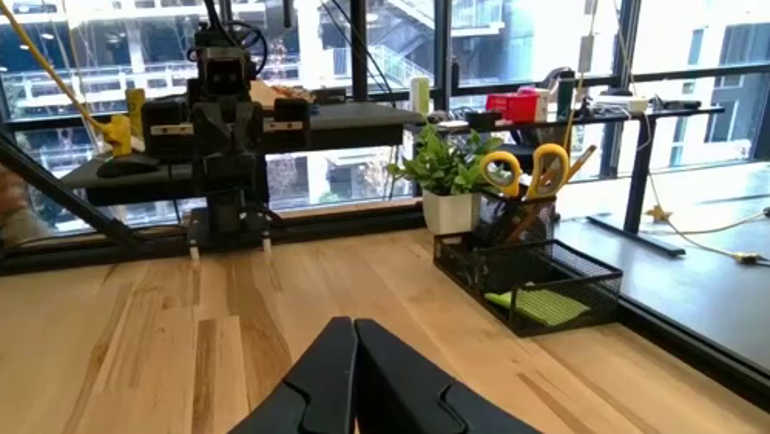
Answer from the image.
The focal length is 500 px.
Q: Can you tell me which is farther away, the white pot or the low black compartmented organizer near (x=542, y=284)?
A: I'd go with the white pot.
Q: For a two-finger grasp, how wide is the low black compartmented organizer near (x=542, y=284)?
A: The low black compartmented organizer near (x=542, y=284): about 6.6 in.
Q: In three-dimensional space, how far apart are the yellow-handled scissors near (x=508, y=183) and the low black compartmented organizer near (x=542, y=284)?
A: ~5.9 in
